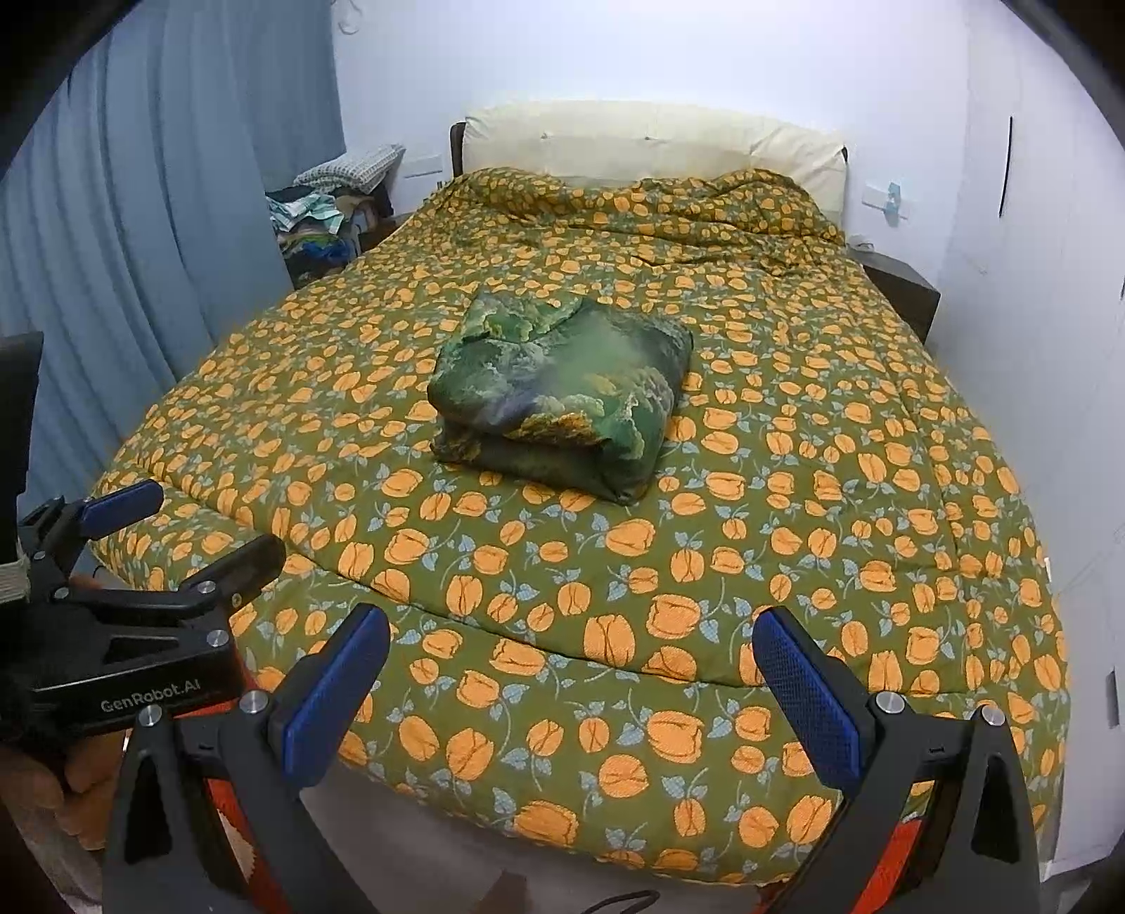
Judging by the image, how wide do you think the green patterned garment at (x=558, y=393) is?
276 mm
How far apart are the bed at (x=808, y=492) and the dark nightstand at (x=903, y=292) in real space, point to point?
1472 mm
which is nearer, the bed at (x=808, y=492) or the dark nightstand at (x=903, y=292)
The bed
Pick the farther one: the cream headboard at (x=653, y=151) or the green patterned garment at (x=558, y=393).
The cream headboard
